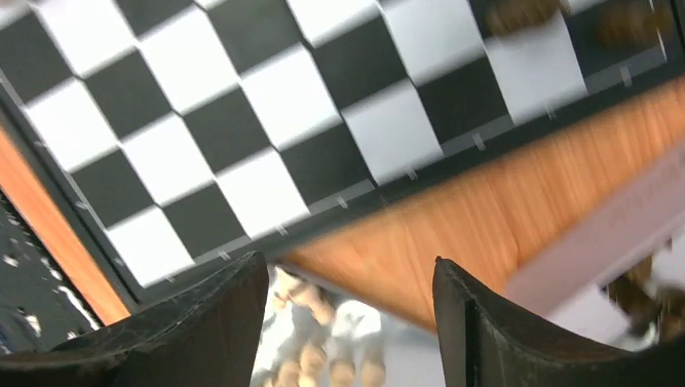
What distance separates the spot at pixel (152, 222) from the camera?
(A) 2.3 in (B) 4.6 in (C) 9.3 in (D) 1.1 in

(C) 9.3 in

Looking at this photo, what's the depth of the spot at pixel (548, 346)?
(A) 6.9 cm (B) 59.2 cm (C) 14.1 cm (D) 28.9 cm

(A) 6.9 cm

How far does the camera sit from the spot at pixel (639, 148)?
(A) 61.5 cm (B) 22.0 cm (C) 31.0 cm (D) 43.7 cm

(B) 22.0 cm

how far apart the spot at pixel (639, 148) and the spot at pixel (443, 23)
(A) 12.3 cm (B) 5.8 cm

(A) 12.3 cm

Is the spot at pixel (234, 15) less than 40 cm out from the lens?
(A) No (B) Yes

(B) Yes

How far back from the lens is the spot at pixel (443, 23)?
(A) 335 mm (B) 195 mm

(B) 195 mm

